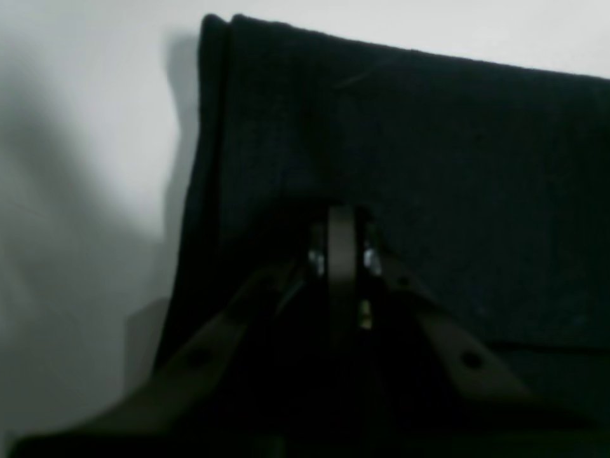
* **point-to-point distance the surface at x=287, y=196–the surface at x=413, y=121 (cm):** 5.5
* **the surface at x=480, y=161 camera distance (cm):** 12.6
* **the surface at x=108, y=238 camera range (cm):** 13.6
* **the surface at x=537, y=364 to the surface at x=480, y=161 straight line (cm):** 8.0
